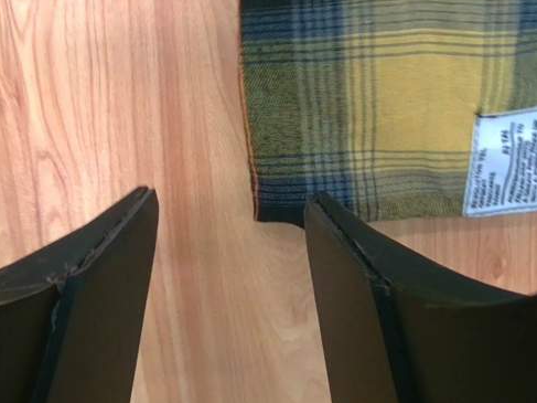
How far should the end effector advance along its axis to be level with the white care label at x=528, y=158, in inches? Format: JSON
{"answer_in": 1.0}

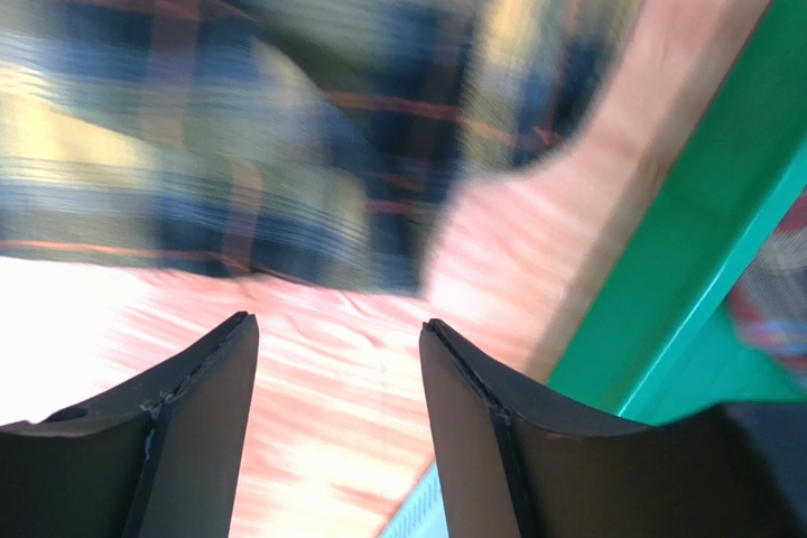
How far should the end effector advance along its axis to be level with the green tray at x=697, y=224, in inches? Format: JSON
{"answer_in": 2.4}

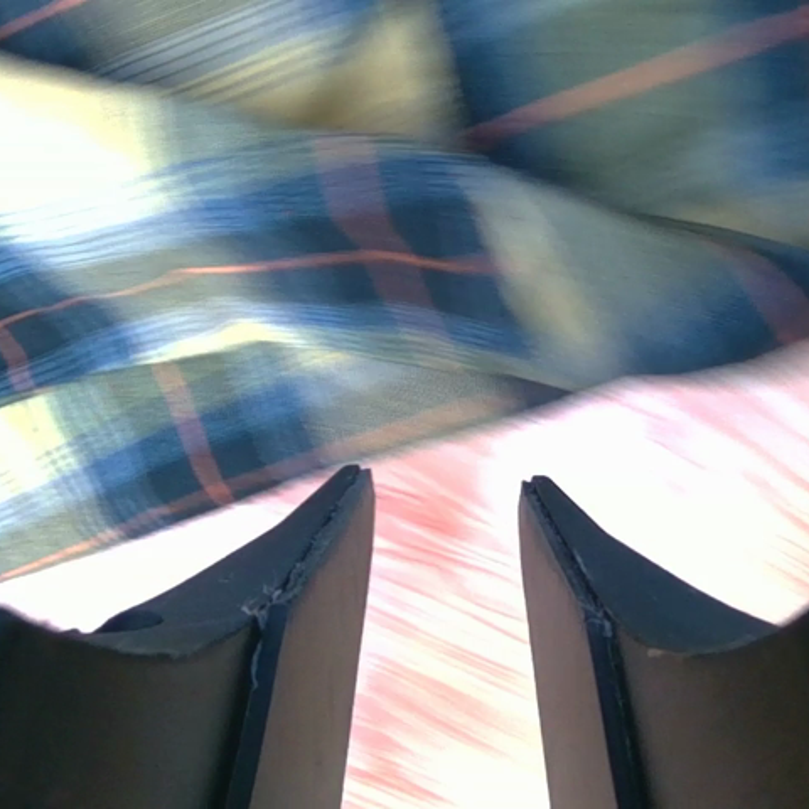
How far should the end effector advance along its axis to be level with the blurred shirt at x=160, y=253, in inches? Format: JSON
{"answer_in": 3.0}

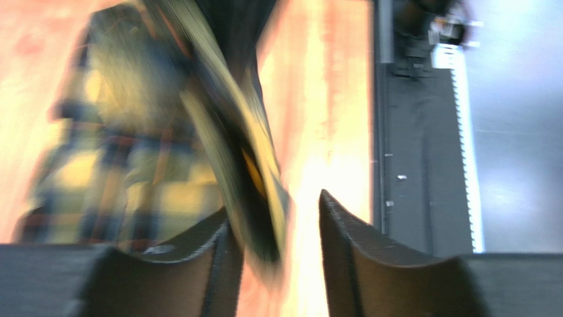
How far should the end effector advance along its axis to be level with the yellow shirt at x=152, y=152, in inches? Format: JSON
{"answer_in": 6.6}

